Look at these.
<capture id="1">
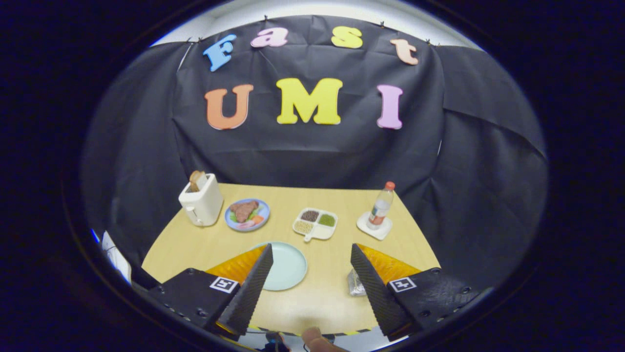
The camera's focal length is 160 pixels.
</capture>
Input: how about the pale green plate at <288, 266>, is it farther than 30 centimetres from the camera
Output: Yes
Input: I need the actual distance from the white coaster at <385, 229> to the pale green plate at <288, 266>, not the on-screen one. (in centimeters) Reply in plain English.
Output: The distance from the white coaster at <385, 229> to the pale green plate at <288, 266> is 40.2 centimetres.
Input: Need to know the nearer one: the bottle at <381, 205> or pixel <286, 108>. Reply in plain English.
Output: The bottle at <381, 205> and pixel <286, 108> differ in depth, and the closer of them is the bottle at <381, 205>.
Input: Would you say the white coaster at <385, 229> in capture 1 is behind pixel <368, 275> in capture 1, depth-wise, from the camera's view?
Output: Yes
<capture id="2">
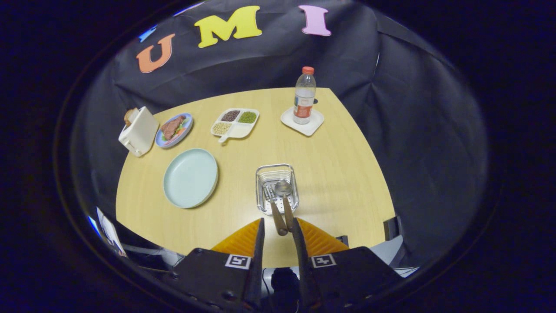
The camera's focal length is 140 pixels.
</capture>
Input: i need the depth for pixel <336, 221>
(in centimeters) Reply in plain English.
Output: The z-distance from the camera to pixel <336, 221> is 28.2 centimetres.
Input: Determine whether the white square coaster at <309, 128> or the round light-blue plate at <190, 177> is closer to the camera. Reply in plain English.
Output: Comparing the white square coaster at <309, 128> and the round light-blue plate at <190, 177>, the smaller distance from the camera belongs to the round light-blue plate.
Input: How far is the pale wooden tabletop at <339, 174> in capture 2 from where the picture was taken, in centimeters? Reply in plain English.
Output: The camera is separated from the pale wooden tabletop at <339, 174> in capture 2 by 35.6 centimetres.
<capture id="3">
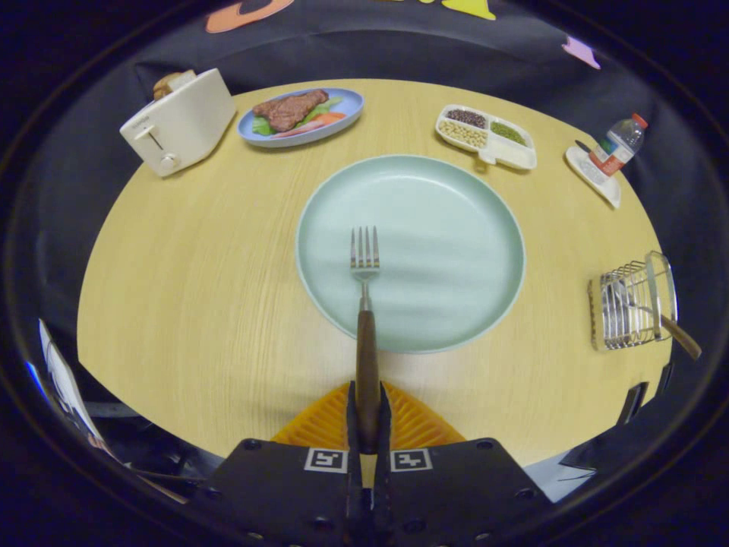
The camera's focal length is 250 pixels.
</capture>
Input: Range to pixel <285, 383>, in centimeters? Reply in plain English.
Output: Looking through the camera, pixel <285, 383> is about 18.2 centimetres away.
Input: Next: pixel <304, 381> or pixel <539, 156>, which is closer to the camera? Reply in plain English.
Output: In the comparison between pixel <304, 381> and pixel <539, 156>, the closer to the camera is pixel <304, 381>.
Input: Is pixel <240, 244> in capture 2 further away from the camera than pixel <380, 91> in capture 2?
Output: No
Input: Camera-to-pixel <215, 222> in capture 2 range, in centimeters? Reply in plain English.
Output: The range from the camera to pixel <215, 222> in capture 2 is 29.3 centimetres.
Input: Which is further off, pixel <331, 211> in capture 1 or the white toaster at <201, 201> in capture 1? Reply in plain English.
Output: For pixel <331, 211> in capture 1 versus the white toaster at <201, 201> in capture 1, the deeper object is pixel <331, 211> in capture 1.
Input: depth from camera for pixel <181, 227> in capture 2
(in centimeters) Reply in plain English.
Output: The distance from the camera to pixel <181, 227> in capture 2 is 27.1 centimetres.
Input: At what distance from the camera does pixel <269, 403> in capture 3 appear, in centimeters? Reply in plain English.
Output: The depth of pixel <269, 403> in capture 3 is 17.4 centimetres.
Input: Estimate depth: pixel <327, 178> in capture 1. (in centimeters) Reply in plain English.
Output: Pixel <327, 178> in capture 1 lies at roughly 96.4 centimetres from the camera.
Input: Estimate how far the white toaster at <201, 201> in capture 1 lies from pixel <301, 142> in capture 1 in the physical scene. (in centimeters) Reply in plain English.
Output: distance from pixel <301, 142> in capture 1 to the white toaster at <201, 201> in capture 1 is roughly 61.7 centimetres
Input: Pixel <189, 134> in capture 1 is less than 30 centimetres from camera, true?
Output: No
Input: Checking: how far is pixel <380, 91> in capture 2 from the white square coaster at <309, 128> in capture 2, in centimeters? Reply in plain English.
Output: Pixel <380, 91> in capture 2 and the white square coaster at <309, 128> in capture 2 are 64.5 centimetres apart.
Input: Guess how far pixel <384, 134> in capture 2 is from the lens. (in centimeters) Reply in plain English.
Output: Measured from the camera, pixel <384, 134> in capture 2 is 71.2 centimetres away.
